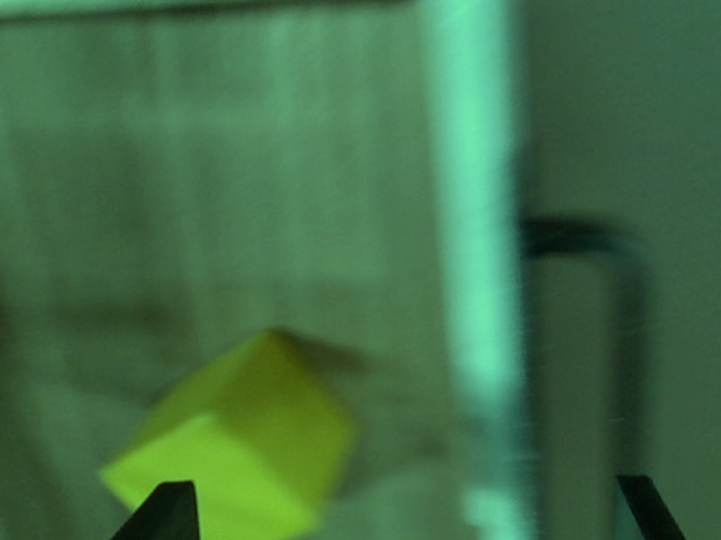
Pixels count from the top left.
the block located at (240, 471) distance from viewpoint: 224 millimeters.
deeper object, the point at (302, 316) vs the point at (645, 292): The point at (645, 292).
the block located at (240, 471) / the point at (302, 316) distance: 55 millimeters.
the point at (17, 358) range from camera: 300 millimeters.
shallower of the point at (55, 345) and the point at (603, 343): The point at (55, 345).
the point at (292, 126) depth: 223 millimeters.
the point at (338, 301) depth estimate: 244 millimeters.
